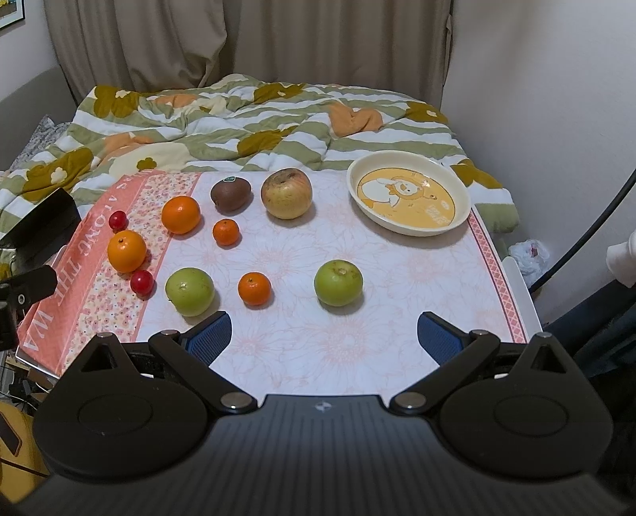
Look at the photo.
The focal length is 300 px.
depth of the kiwi located at (x=230, y=192) (centimeters): 41
the cream oval dish located at (x=405, y=192) depth value (centimeters): 47
breadth of the kiwi located at (x=230, y=192) (centimeters): 6
the kiwi located at (x=230, y=192) to the cream oval dish located at (x=405, y=192) dist (centimeters): 27
